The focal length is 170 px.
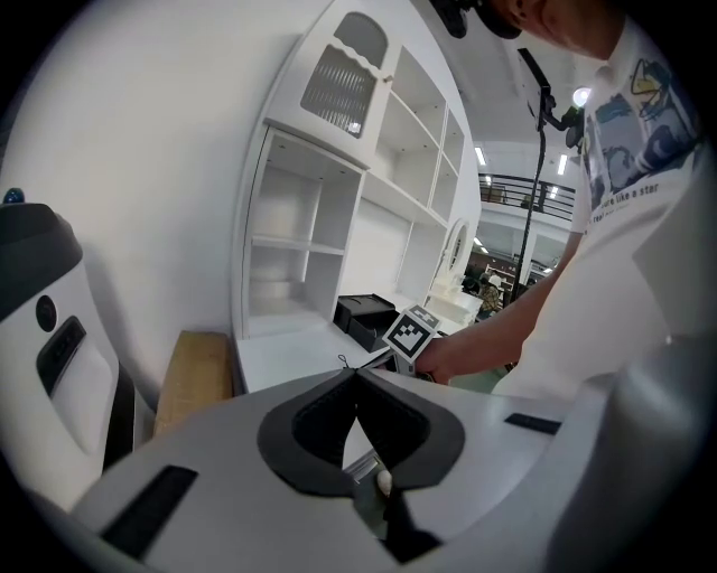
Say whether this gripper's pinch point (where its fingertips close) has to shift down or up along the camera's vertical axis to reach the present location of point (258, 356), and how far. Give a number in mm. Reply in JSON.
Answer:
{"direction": "down", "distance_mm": 111}

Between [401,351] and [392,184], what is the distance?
20.56 inches

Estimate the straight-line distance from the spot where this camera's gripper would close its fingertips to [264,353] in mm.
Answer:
360

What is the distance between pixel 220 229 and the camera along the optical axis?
402mm

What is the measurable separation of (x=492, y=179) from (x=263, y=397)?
548.7 cm

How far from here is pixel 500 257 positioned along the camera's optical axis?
3880 mm

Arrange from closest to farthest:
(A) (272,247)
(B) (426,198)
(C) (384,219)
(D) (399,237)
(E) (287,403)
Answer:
(E) (287,403) < (A) (272,247) < (B) (426,198) < (C) (384,219) < (D) (399,237)

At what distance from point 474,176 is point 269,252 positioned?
2.35 metres

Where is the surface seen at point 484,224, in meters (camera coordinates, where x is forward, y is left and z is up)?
(3.634, -3.359, 1.619)

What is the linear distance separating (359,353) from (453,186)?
103.5 cm

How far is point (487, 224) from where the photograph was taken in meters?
3.57

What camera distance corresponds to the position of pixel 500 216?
310.6 cm

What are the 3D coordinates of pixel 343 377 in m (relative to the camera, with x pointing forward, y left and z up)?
(0.092, 0.007, -0.054)

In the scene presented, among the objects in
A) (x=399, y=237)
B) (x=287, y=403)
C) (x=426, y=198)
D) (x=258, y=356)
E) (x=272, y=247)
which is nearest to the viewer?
(x=287, y=403)

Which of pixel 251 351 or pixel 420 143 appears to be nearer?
pixel 251 351

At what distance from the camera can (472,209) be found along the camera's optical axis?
1.81m

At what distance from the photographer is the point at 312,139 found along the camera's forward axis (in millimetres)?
306

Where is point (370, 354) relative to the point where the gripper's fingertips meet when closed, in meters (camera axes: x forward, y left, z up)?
(0.356, -0.035, -0.143)

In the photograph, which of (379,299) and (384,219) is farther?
(384,219)

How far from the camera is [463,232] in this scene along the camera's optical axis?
1760 mm

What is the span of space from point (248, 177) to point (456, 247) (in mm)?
2180

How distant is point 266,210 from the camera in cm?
51.2

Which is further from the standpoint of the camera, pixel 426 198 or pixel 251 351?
pixel 426 198

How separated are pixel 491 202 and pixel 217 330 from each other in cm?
532.2

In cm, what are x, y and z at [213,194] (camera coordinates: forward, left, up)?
(35.6, 39.8, 26.0)

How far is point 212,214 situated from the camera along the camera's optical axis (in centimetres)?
37.4

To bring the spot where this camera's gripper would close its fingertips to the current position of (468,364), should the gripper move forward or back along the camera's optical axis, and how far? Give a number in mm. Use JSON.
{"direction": "forward", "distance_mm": 105}
